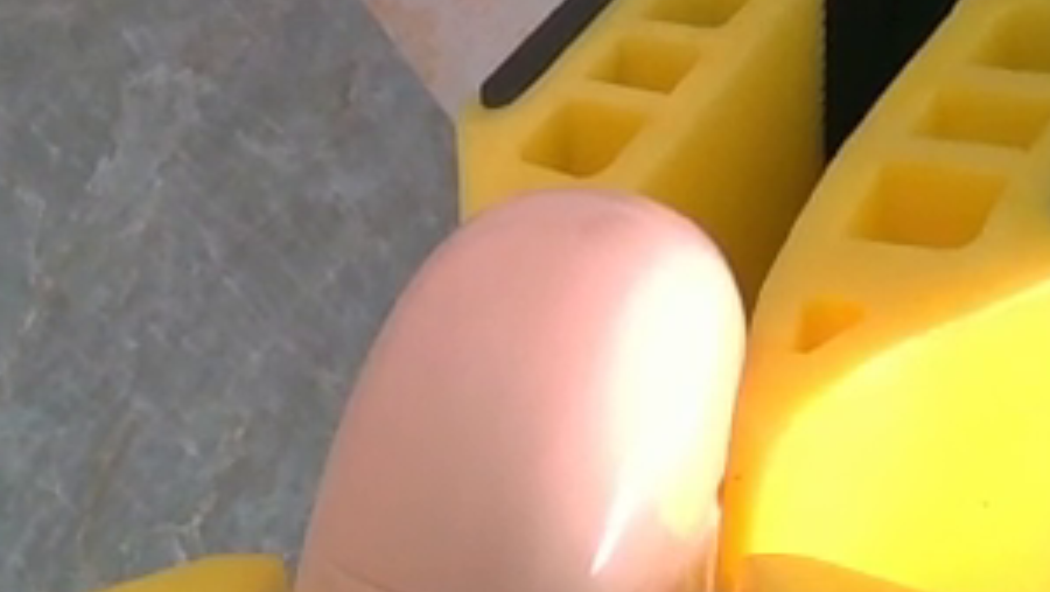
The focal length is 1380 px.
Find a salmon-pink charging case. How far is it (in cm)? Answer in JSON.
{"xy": [502, 576], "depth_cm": 7.6}
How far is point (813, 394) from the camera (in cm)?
9.6
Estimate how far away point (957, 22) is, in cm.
12.7
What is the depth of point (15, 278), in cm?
46.7
